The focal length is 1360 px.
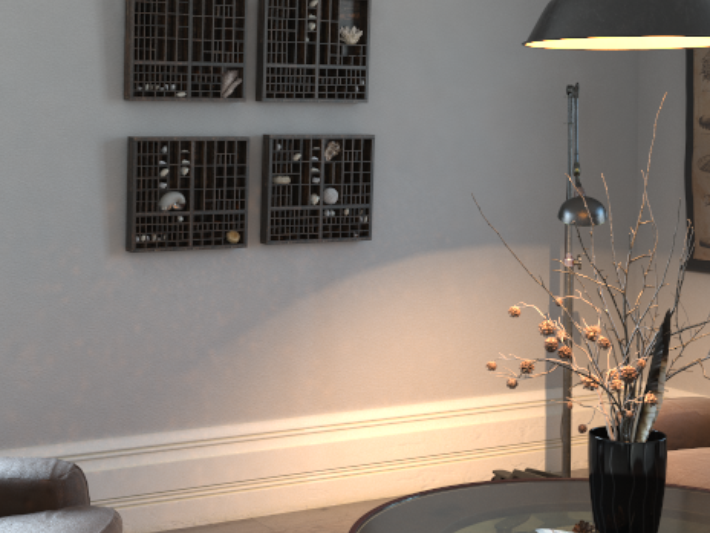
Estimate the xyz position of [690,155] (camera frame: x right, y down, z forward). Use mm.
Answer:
(1402, -469, 5803)

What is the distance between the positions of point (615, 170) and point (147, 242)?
7.40 feet

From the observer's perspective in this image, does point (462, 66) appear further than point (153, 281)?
Yes

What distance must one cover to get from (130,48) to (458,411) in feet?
6.78

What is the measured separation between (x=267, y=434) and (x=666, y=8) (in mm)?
2760

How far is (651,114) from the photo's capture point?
6.04 metres

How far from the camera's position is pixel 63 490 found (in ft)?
12.0

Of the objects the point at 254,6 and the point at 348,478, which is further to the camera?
the point at 348,478

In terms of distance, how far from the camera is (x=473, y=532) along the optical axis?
338 cm

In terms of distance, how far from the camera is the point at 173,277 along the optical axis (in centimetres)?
497

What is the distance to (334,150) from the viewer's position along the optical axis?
5.20 m

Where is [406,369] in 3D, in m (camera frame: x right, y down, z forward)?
(0.20, 0.42, 5.55)

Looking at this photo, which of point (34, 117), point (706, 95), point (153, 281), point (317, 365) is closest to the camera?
point (34, 117)

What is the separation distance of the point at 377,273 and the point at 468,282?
1.50 ft

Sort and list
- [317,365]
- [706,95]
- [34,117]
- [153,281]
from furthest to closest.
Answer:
[706,95] → [317,365] → [153,281] → [34,117]

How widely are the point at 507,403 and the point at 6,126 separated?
2.45 metres

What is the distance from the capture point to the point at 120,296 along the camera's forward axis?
4859mm

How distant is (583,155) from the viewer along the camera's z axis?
596 cm

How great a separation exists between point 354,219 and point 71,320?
1.19 m

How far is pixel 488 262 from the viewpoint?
5.73 meters

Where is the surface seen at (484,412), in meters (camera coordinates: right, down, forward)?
(0.53, 0.61, 5.76)

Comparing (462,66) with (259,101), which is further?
(462,66)

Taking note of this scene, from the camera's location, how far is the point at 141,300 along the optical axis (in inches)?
193
